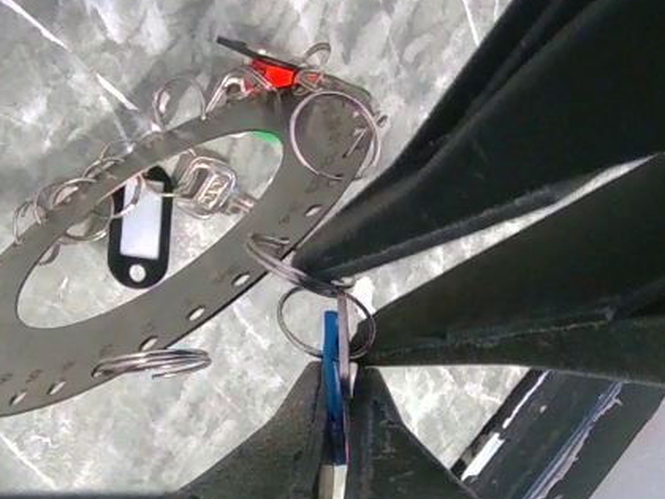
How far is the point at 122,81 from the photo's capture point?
0.254 meters

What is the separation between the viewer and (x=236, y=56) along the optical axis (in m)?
0.269

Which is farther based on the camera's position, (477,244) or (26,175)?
(477,244)

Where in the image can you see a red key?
(268, 72)

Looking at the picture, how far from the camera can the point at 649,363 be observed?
0.094 m

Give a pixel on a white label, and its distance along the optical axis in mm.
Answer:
[136, 230], 265 mm

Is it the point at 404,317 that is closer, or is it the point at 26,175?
the point at 404,317

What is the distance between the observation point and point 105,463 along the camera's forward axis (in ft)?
0.961

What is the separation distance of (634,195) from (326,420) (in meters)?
0.063

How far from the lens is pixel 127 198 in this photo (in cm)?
26.1

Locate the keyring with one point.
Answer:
(26,325)

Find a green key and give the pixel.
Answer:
(269, 137)

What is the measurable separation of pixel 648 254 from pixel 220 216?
20.6 cm

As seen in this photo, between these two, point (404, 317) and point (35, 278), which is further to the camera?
point (35, 278)

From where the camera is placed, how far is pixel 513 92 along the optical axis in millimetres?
82

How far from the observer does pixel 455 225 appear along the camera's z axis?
0.322 feet

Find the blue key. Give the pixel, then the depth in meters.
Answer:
(334, 357), 0.125 meters

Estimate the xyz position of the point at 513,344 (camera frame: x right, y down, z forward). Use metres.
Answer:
(0.030, 0.016, 0.109)

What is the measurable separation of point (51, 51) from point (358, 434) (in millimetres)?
197

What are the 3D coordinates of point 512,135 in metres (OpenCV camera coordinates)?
(0.022, -0.014, 0.084)

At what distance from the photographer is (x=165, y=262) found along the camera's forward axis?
0.272m
